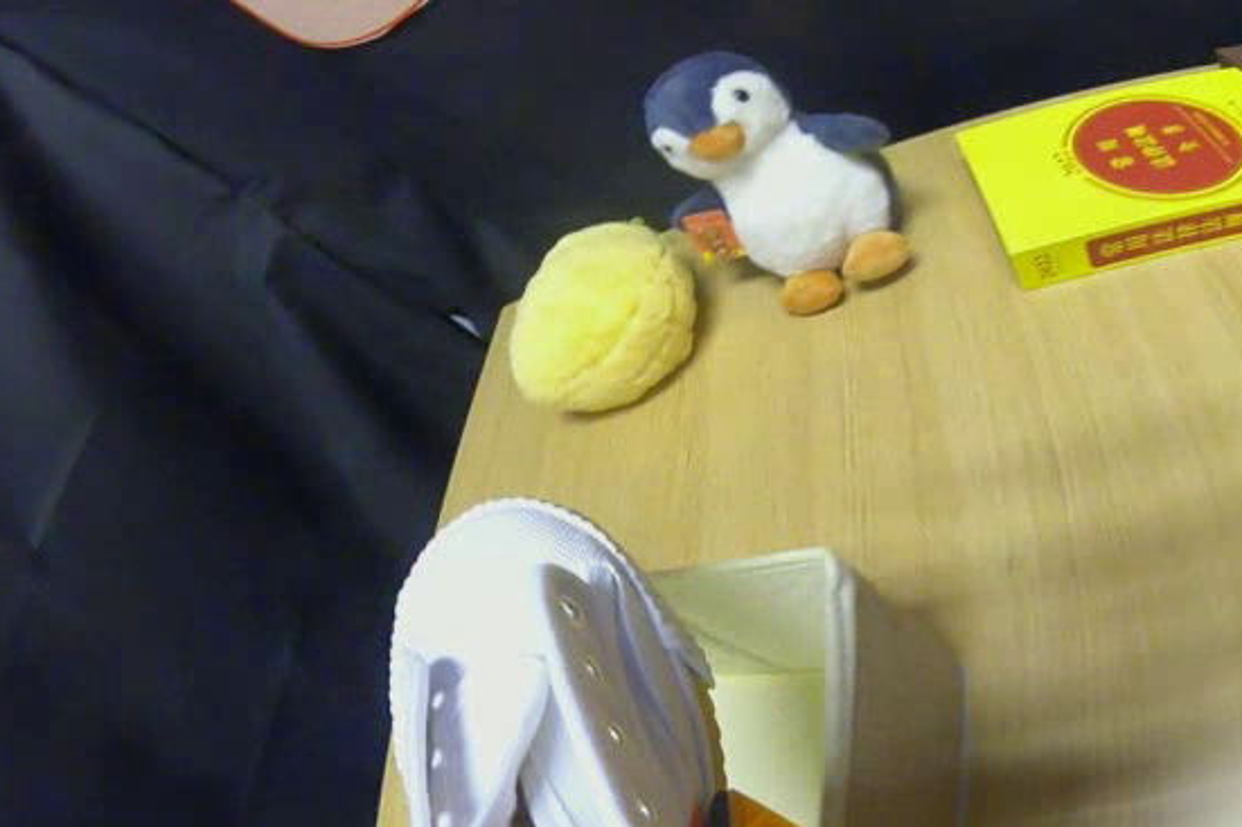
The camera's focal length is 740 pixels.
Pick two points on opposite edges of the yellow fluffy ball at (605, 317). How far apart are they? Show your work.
True span ≈ 14.9 cm
Endpoints: (506, 317), (699, 317)
Span in pixels = 699 − 506 = 193 px
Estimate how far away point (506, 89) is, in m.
0.650
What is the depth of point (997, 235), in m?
0.463
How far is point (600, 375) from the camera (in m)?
0.543
